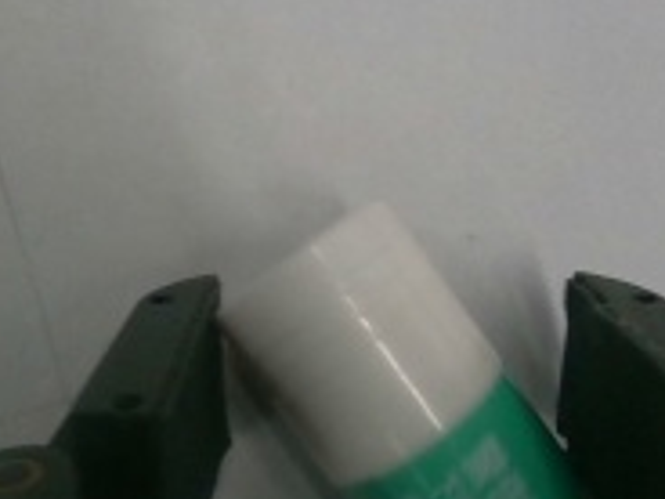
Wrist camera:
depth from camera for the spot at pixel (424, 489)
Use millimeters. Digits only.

89

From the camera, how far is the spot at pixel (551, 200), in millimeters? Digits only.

113

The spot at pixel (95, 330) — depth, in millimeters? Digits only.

105

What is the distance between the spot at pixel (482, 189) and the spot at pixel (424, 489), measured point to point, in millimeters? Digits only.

44

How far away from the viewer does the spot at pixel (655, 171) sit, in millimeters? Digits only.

114

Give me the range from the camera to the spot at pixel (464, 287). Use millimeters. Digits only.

111

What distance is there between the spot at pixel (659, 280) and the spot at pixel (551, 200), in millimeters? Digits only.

20

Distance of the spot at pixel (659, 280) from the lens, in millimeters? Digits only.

113

